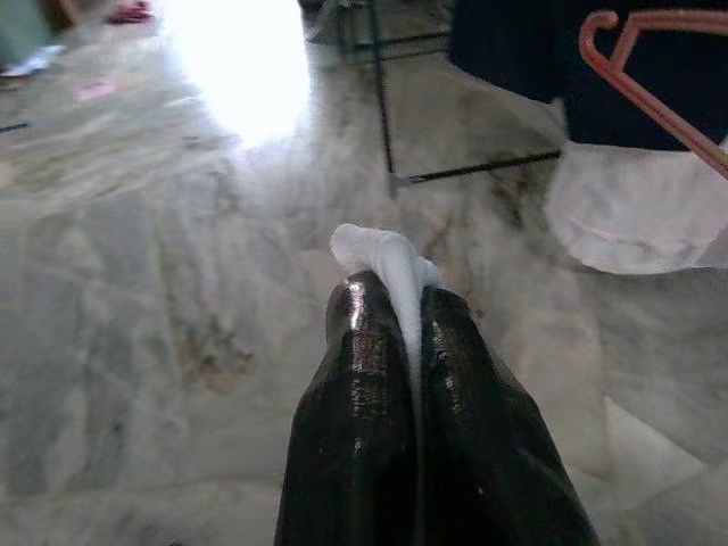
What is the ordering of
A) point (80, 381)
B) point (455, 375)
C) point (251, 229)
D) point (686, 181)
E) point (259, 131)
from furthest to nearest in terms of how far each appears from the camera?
point (259, 131), point (251, 229), point (80, 381), point (686, 181), point (455, 375)

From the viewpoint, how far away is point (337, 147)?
1271mm

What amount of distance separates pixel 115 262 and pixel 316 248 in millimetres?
459

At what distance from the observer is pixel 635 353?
0.832 meters

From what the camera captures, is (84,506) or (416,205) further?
(416,205)

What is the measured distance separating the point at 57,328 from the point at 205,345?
32.4 cm

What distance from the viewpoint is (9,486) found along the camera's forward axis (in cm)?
78.2

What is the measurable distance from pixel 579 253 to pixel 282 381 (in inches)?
24.07

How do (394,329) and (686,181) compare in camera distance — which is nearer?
(394,329)

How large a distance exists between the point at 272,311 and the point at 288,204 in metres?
0.317

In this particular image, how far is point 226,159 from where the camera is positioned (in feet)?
4.142

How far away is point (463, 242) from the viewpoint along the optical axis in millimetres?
1011

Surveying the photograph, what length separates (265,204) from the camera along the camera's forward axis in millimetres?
1135

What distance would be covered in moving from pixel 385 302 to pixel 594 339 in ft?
2.891

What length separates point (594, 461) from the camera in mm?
724

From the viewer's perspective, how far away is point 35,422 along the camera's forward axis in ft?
2.718

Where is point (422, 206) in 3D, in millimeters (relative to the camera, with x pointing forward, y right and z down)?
(1097, 123, -156)

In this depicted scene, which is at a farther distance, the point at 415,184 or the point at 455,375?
the point at 415,184

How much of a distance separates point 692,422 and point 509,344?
312 mm

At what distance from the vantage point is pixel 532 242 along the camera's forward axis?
100.0 cm

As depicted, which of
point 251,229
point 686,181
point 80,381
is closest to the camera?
point 686,181

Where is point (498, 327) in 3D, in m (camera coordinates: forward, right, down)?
(0.872, 0.242, 0.103)

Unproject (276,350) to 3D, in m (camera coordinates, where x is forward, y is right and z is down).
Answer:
(0.872, -0.177, 0.148)
